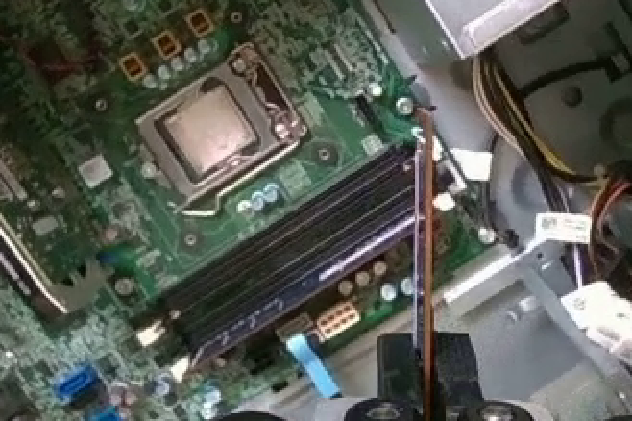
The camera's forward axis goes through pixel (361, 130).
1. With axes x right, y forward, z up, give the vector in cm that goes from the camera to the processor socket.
(-6.8, 35.0, -0.3)
